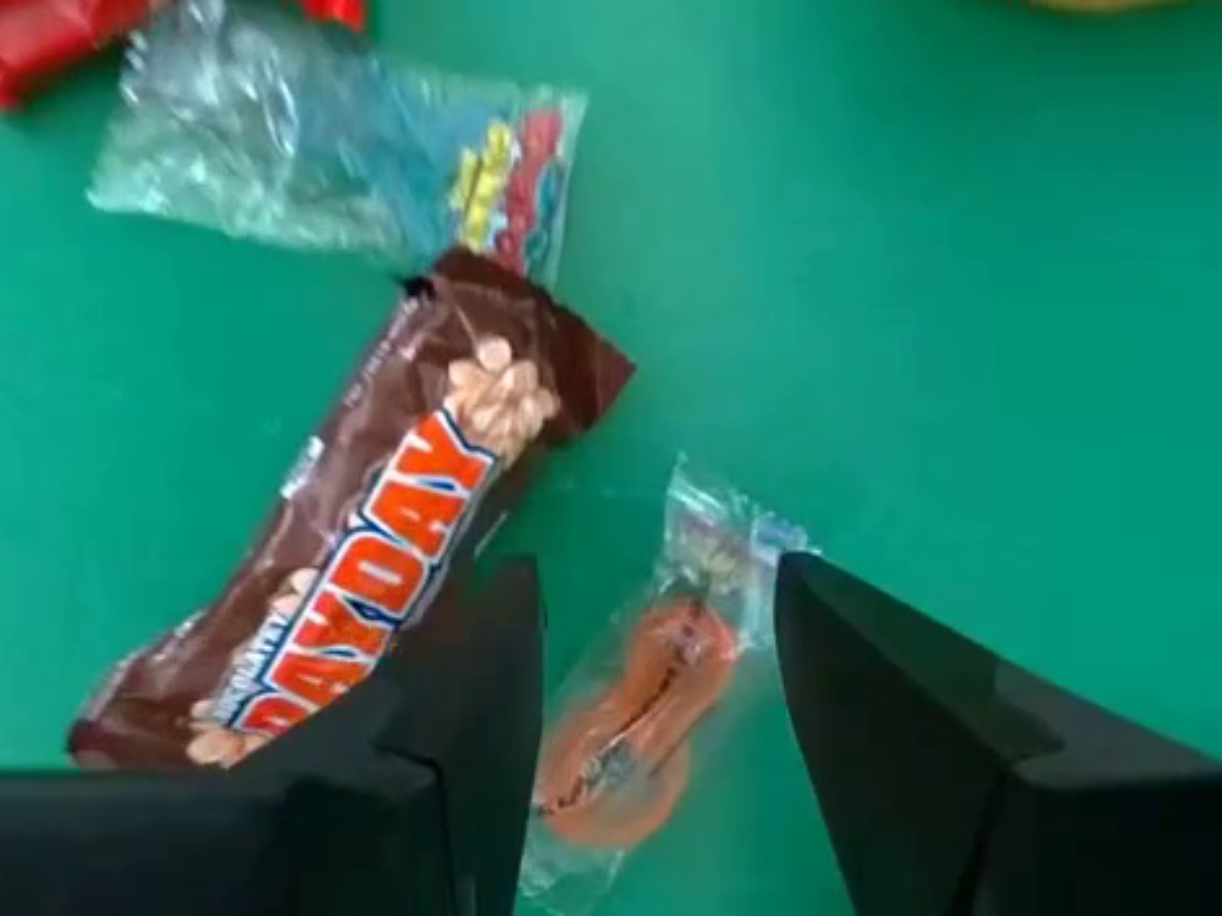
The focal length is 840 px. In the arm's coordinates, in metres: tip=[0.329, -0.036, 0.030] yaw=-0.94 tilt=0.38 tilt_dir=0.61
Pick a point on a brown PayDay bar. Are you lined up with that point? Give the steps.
Brown PayDay bar: pixel (489, 377)
Where the gripper would land: (633, 577)
Offset right in the image ≈ -0.023 m
Offset up in the image ≈ 0.032 m
Image right, in the arm's axes = (cos(yaw), sin(yaw)) = (cos(-0.94), sin(-0.94)) = (0.590, -0.808)
Image up, in the arm's axes = (-sin(yaw), cos(yaw)) = (0.808, 0.590)
Move = offset right * image right + offset up * image up = -0.023 * (0.590, -0.808) + 0.032 * (0.808, 0.590) = (0.012, 0.037) m
New position = tip + move = (0.329, -0.036) + (0.012, 0.037) = (0.341, 0.001) m
Distance to move = sqrt(0.012^2 + 0.037^2) = 0.039 m
Lined up (within 0.02 m)? 0.039 >= 0.02, so no
